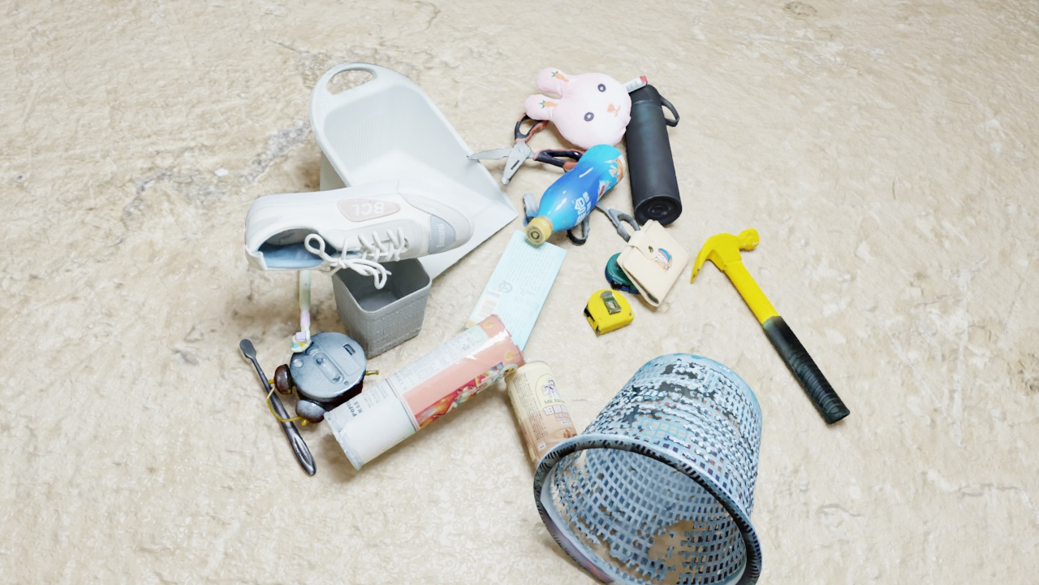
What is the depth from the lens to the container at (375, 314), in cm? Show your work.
Edge pixels: (333, 288), (431, 288)
True span across the view: about 11.4 cm
Span in pixels = 431 - 333 = 98 px
Focal length: about 740 px
Depth = focal length * true span / span in pixels = 740 * 11.4 / 98 = 86.1 cm
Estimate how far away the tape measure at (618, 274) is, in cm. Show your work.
Edge pixels: (614, 253), (634, 294)
True span across the view: about 6.1 cm
Span in pixels = sqrt((634 - 614)^2 + (294 - 253)^2) = 46 px
Depth = focal length * true span / span in pixels = 740 * 6.1 / 46 = 98.1 cm
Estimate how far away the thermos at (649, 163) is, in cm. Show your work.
Edge pixels: (651, 85), (653, 220)
True span across the view: about 20.2 cm
Span in pixels = sqrt((653 - 651)^2 + (220 - 85)^2) = 135 px
Depth = focal length * true span / span in pixels = 740 * 20.2 / 135 = 110.7 cm
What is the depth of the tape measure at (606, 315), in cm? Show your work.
Edge pixels: (587, 320), (627, 300)
True span across the view: about 5.8 cm
Span in pixels = sqrt((627 - 587)^2 + (320 - 300)^2) = 45 px
Depth = focal length * true span / span in pixels = 740 * 5.8 / 45 = 95.4 cm
